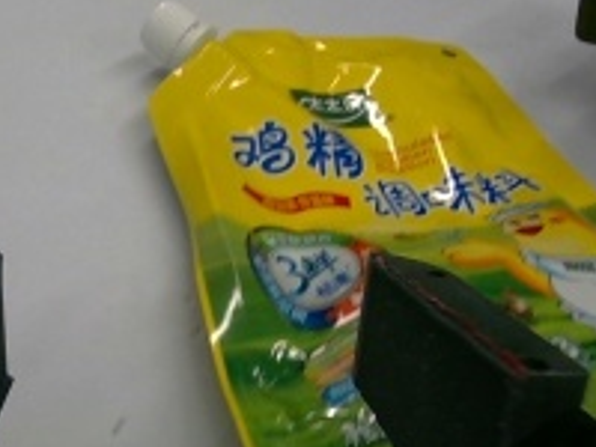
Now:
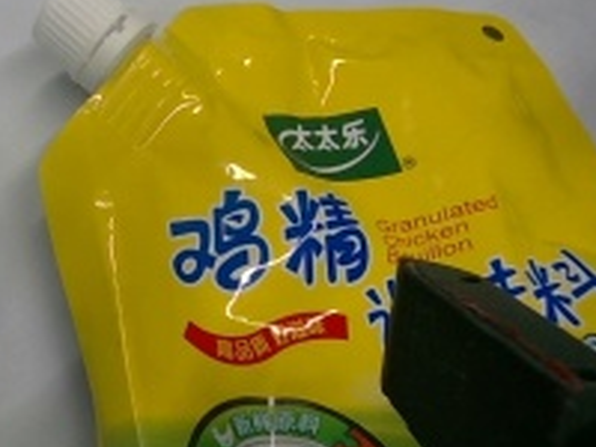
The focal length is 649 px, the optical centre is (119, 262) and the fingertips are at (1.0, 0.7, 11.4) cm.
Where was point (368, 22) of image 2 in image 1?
[360, 44]
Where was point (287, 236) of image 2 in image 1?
[307, 148]
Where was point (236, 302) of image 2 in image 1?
[275, 179]
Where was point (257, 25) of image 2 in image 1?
[284, 42]
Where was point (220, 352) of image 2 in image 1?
[266, 202]
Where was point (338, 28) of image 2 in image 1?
[339, 46]
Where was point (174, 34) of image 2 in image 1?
[228, 42]
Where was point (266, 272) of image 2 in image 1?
[294, 166]
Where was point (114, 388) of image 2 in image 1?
[200, 201]
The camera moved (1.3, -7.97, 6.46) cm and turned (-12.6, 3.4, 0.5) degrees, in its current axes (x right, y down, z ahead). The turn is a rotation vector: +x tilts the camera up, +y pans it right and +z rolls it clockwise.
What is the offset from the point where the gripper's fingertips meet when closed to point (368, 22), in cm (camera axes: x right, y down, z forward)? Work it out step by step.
Same point in image 1: (360, 44)
Lens distortion: small
Without the rotation = (360, 44) rotated by (12.6, -3.4, -0.5) degrees = (337, -126)
Parallax in y = -126 − 22 = -148 px
Pixels from centre = -126 − 262 = -388 px
Depth = (focal length × move down − pixels from centre × move ahead) / parallax = (649 × (-7.97) − (-388) × 6.46) / (-148) = (-5172.53 − (-2506.48)) / (-148) = -2666.05 / (-148) = 18.0 cm
Right of the camera = (x − centre x) × depth / focal length = (368 − 119) × 18.0 / 649 = 6.9 cm
Down from the camera = (y − centre y) × depth / focal length = (22 − 262) × 18.0 / 649 = -6.7 cm
Offset = (right, down, depth) − fingertips = (6.9, -6.7, 18.0) − (1.0, 0.7, 11.4) = (5.9, -7.4, 6.6) cm
If I closed now, would that point be between the fingertips? no
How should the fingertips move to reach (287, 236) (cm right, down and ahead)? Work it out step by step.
Same point in image 1: (307, 148)
Lens distortion: small
Without the rotation = (307, 148) rotated by (12.6, -3.4, -0.5) degrees = (275, -6)
Parallax in y = -6 − 236 = -242 px
Pixels from centre = -6 − 262 = -268 px
Depth = (focal length × move down − pixels from centre × move ahead) / parallax = (649 × (-7.97) − (-268) × 6.46) / (-242) = (-5172.53 − (-1731.28)) / (-242) = -3441.25 / (-242) = 14.2 cm
Right of the camera = (x − centre x) × depth / focal length = (287 − 119) × 14.2 / 649 = 3.7 cm
Down from the camera = (y − centre y) × depth / focal length = (236 − 262) × 14.2 / 649 = -0.6 cm
Offset = (right, down, depth) − fingertips = (3.7, -0.6, 14.2) − (1.0, 0.7, 11.4) = (2.7, -1.3, 2.8) cm
If I closed now, would that point be between the fingertips? no
